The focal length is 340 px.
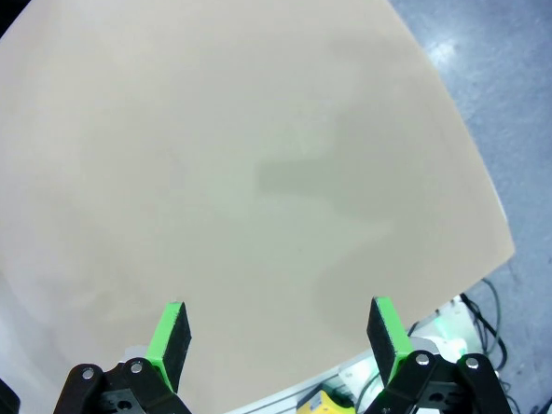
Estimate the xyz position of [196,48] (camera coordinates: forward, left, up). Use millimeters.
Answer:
(299, 77, 154)

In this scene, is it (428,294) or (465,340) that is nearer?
(428,294)

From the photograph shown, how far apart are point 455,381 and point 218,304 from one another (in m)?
0.309

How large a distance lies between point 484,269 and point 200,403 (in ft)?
1.324

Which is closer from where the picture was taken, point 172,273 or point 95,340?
point 172,273

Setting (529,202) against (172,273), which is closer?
(172,273)

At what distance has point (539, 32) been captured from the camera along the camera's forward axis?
1008mm

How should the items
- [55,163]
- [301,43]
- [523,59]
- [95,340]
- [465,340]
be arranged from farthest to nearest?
[523,59], [465,340], [95,340], [55,163], [301,43]

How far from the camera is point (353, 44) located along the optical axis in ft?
0.954

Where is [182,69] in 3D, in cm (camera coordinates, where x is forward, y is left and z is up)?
(30.4, 9.1, 13.5)

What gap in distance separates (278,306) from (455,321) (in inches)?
12.98

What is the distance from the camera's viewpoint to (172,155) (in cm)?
32.5

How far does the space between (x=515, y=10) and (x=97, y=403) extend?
167.9cm

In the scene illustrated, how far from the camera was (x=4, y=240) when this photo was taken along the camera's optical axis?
362mm

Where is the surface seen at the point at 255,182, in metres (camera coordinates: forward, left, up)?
(0.327, 0.019, 0.024)

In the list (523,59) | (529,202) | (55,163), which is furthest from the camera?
(529,202)

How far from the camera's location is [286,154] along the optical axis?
319mm

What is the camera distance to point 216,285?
14.00 inches

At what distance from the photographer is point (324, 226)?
33.4 centimetres

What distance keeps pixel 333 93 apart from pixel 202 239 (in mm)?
195

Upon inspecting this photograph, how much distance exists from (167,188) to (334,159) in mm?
169

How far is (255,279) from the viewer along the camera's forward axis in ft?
1.153

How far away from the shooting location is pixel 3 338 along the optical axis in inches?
16.09
